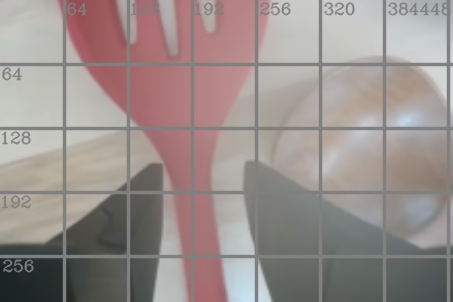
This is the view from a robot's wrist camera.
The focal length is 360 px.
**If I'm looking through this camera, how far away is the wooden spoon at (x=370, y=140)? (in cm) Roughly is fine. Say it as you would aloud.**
eleven centimetres

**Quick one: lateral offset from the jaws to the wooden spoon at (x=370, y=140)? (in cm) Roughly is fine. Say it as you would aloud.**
right: five centimetres

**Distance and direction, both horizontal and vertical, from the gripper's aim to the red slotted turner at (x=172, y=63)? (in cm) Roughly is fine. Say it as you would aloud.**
left: one centimetre, up: three centimetres

